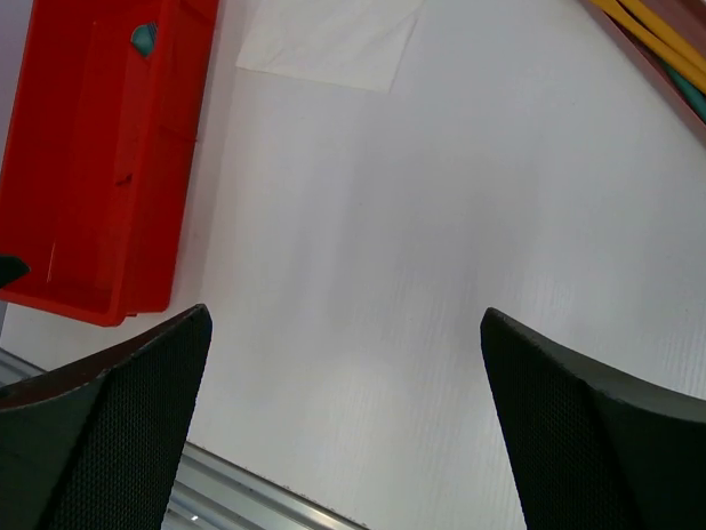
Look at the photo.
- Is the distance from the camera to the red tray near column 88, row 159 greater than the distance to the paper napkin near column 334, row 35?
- Yes.
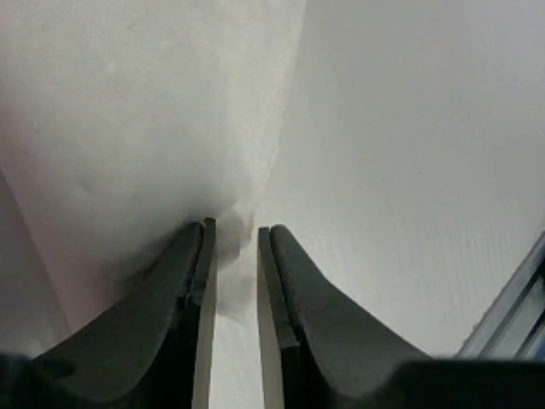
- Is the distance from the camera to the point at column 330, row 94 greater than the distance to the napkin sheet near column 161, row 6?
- Yes.
